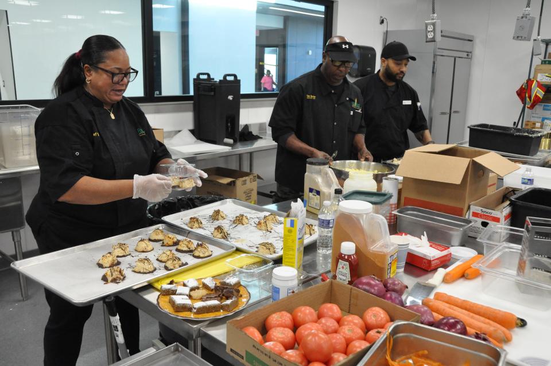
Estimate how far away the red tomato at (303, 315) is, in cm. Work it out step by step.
Opposite edges: (293, 319), (316, 312)
Physical size ≈ 6.7 cm
Size in pixels = √((316 - 293)² + (319 - 312)²) = 24 px
Focal length ≈ 450 px
Depth = focal length × physical size / size in pixels = 450 × 6.7 / 24 = 125.6 cm
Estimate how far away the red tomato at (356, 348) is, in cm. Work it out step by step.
Opposite edges: (345, 353), (367, 342)
Physical size ≈ 6.0 cm
Size in pixels = √((367 - 345)² + (353 - 342)²) = 25 px
Depth = focal length × physical size / size in pixels = 450 × 6.0 / 25 = 108.0 cm
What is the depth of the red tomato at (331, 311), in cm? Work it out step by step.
Opposite edges: (317, 312), (342, 312)
Physical size ≈ 6.9 cm
Size in pixels = 342 - 317 = 25 px
Depth = focal length × physical size / size in pixels = 450 × 6.9 / 25 = 124.2 cm
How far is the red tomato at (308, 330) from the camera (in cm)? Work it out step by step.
Opposite edges: (296, 340), (321, 326)
Physical size ≈ 7.4 cm
Size in pixels = √((321 - 296)² + (340 - 326)²) = 29 px
Depth = focal length × physical size / size in pixels = 450 × 7.4 / 29 = 114.8 cm
